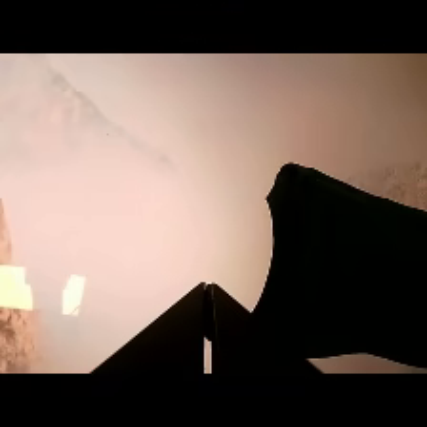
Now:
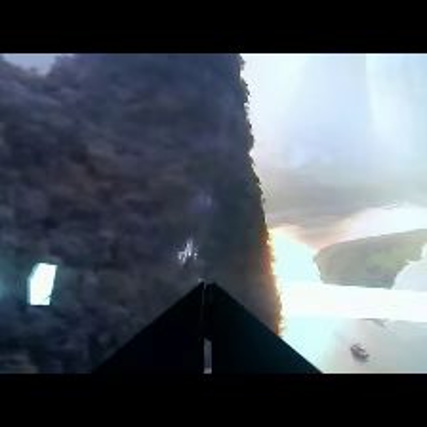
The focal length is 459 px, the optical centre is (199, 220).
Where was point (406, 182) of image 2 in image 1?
out of view
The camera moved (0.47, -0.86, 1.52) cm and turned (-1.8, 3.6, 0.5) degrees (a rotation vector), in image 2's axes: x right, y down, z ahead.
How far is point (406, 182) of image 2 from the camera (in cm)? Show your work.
Same point in image 1: out of view, so can't triangulate
Estimated depth ≈ 54.8 cm
